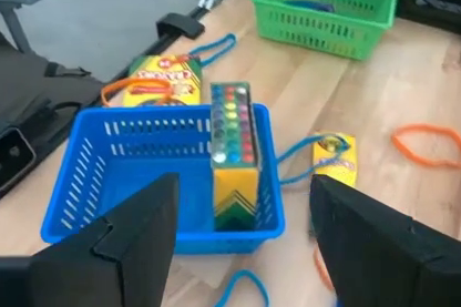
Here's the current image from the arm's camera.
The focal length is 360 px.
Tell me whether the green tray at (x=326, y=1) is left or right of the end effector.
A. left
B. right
B
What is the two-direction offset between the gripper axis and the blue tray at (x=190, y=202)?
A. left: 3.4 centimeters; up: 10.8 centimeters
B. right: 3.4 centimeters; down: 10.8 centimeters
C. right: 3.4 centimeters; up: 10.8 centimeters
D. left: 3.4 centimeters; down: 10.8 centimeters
D
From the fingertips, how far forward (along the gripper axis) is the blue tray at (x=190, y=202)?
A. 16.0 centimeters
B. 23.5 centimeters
A
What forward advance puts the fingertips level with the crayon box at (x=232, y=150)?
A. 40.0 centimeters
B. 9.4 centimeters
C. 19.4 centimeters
B
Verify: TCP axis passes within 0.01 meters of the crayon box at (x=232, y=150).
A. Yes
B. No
B
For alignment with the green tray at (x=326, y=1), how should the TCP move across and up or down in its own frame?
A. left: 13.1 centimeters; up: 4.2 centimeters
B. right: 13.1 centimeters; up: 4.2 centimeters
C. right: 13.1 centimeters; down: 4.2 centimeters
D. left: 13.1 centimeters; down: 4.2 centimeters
B
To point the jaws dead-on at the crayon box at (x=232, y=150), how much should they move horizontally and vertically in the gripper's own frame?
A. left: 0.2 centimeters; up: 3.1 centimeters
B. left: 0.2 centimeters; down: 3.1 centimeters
B
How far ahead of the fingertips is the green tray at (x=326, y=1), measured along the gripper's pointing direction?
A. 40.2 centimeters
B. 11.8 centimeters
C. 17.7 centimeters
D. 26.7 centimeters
A
